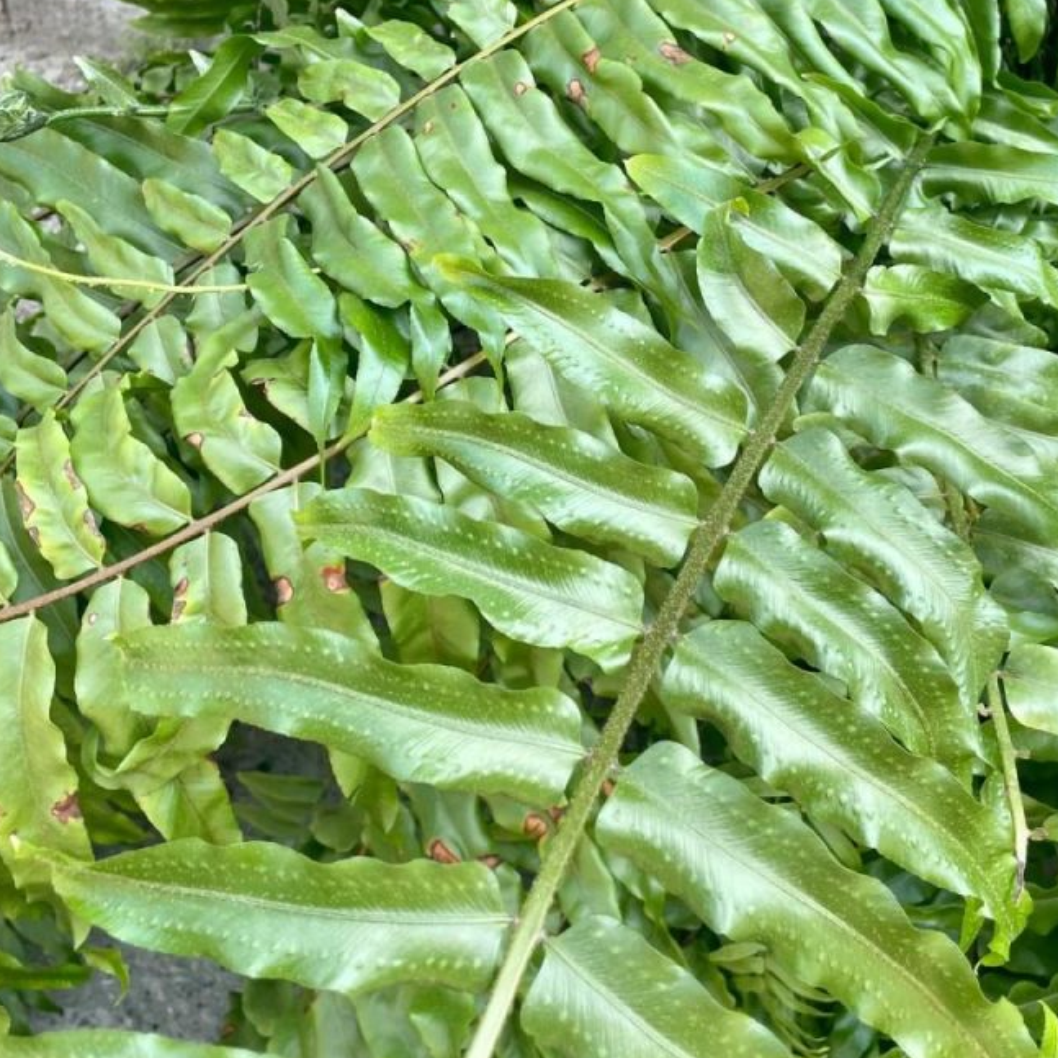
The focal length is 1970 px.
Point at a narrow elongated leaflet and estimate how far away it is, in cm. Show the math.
Pixel: (358, 703)
Opposite edges: (120, 650), (579, 754)
Size in pixels = sqrt((579 - 120)^2 + (754 - 650)^2) = 471 px
Actual size: about 11.2 cm
Depth = focal length * actual size / size in pixels = 1970 * 11.2 / 471 = 46.8 cm
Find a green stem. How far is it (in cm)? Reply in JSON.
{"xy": [396, 115], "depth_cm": 59.9}
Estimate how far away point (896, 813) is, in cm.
46.9
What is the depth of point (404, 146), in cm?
59.0
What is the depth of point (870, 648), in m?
0.50
